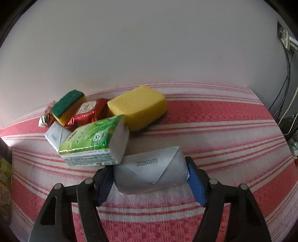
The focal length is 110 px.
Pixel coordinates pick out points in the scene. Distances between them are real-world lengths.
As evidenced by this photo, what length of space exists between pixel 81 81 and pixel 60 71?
5.9cm

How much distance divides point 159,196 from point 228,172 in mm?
88

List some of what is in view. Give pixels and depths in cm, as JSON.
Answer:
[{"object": "white tissue pack", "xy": [151, 173], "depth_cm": 9.3}, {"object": "table", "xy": [223, 115], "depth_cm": 16.7}]

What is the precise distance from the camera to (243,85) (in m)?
0.234

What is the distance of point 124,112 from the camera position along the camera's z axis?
133 millimetres

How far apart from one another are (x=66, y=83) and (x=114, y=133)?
0.214 meters

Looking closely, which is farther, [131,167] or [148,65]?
[148,65]

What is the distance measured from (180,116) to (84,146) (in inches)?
5.28

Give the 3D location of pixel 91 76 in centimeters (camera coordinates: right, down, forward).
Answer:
(-12.4, -10.4, 20.0)

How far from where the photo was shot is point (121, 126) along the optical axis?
0.386 feet

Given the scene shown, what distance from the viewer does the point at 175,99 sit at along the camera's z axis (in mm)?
193

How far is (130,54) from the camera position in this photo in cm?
17.9

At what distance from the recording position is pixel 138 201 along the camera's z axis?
9.9 centimetres

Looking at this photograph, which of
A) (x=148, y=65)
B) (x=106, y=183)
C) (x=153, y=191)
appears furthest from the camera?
(x=148, y=65)

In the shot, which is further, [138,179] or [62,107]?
[62,107]

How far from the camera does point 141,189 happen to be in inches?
3.61

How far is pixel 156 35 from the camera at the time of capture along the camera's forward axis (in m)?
0.153

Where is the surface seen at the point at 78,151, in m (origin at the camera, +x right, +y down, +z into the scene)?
(-0.065, 0.023, 0.087)
